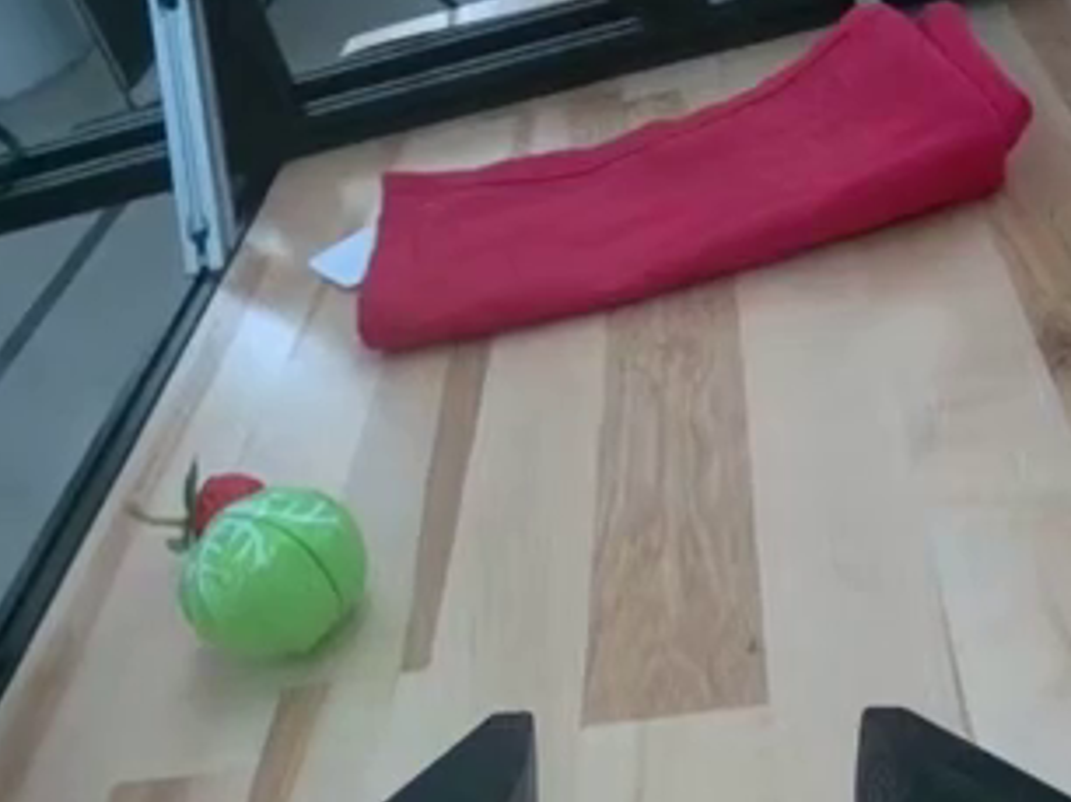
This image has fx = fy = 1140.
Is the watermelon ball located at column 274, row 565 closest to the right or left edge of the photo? Left
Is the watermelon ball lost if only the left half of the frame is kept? No
